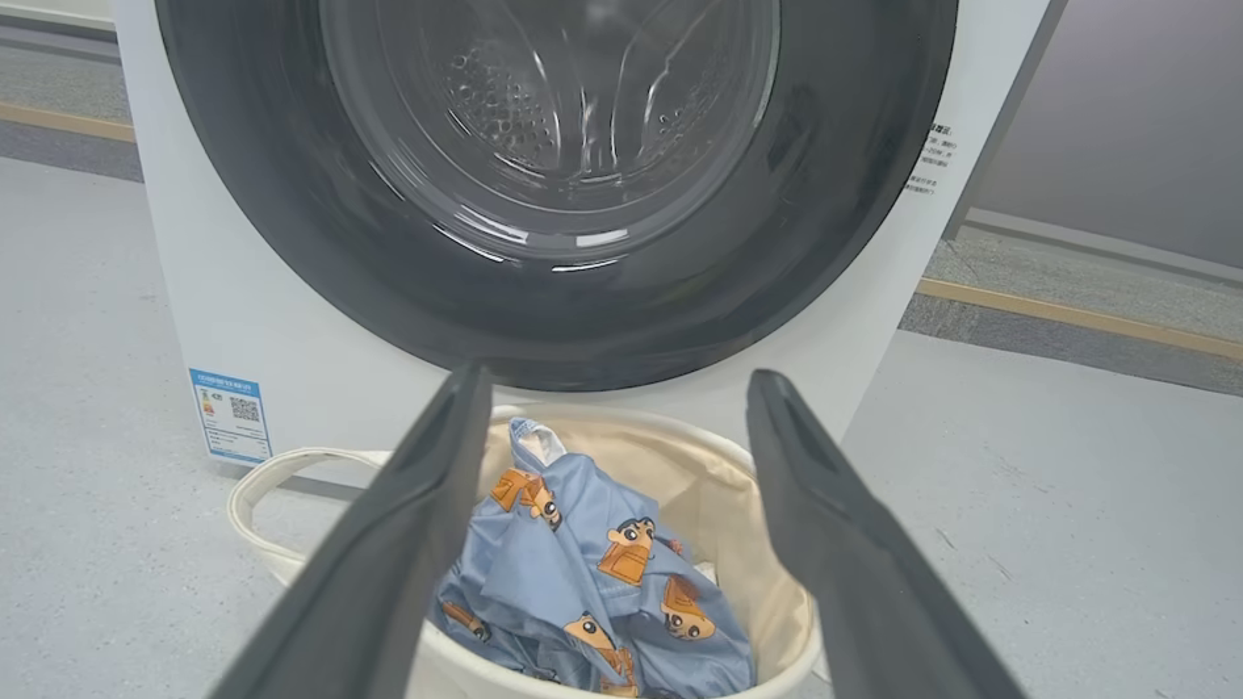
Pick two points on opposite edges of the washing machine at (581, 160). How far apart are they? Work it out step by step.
Physical size ≈ 62.0 cm
Opposite edges: (142, 160), (978, 160)
Size in pixels = 978 − 142 = 836 px
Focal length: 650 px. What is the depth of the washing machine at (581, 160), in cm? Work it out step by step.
Distance from the camera = focal length × physical size ÷ size in pixels = 650 × 62.0 ÷ 836 = 48.2 cm
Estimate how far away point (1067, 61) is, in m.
1.26
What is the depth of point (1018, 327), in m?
1.25
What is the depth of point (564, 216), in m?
0.52
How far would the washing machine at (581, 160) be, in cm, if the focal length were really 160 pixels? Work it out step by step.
Distance from the camera = focal length × physical size ÷ size in pixels = 160 × 62.0 ÷ 836 = 11.9 cm
